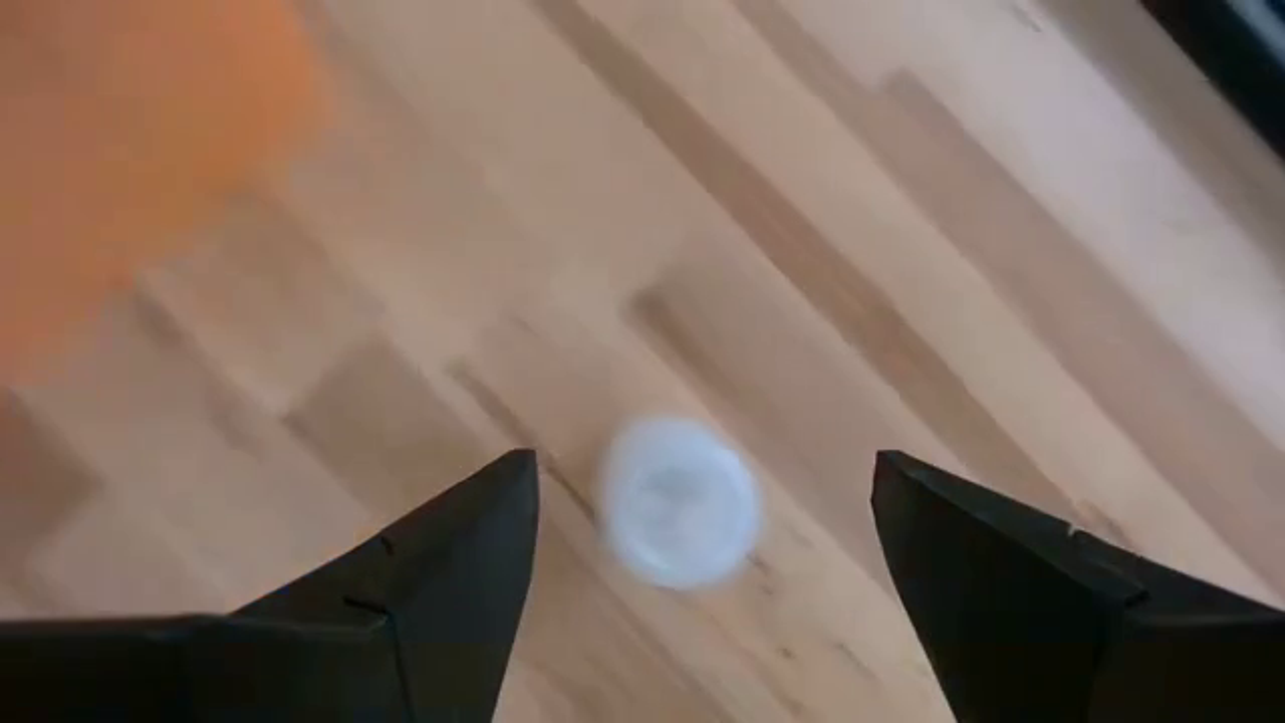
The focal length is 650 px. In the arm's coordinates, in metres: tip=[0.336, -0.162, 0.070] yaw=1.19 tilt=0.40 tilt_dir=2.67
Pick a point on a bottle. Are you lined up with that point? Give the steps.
Bottle: at (681, 501)
Going straight down, the gripper lands at: (700, 462)
Gap right in the picture ≈ -0.003 m
Gap up in the picture ≈ -0.008 m
Picture right, in the arm's axes = (cos(yaw), sin(yaw)) = (cos(1.19), sin(1.19)) = (0.372, 0.928)
Picture up, in the arm's axes = (-sin(yaw), cos(yaw)) = (-0.928, 0.372)
Move = gap right × picture right + gap up × picture up = -0.003 × (0.372, 0.928) + (-0.008) × (-0.928, 0.372) = (0.006, -0.006) m
Target = tip + move = (0.336, -0.162) + (0.006, -0.006) = (0.342, -0.168) m
Distance to move = √(0.006² + (-0.006)²) = 0.008 m
Lined up (within 0.02 m)? 0.008 < 0.02, so yes
